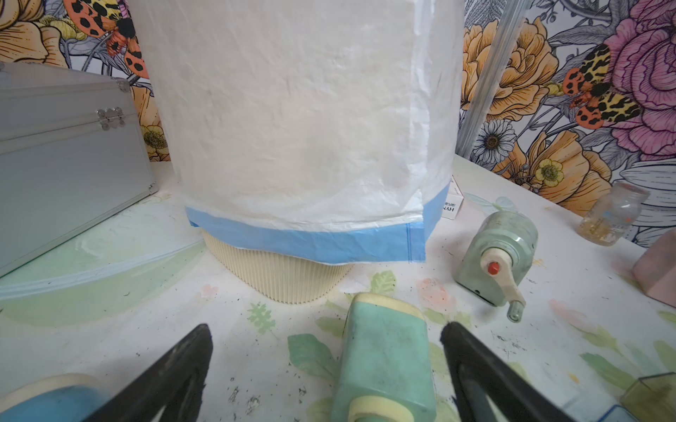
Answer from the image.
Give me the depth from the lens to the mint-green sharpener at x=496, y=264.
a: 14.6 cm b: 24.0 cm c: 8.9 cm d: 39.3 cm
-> b
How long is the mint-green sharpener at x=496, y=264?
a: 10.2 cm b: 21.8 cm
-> a
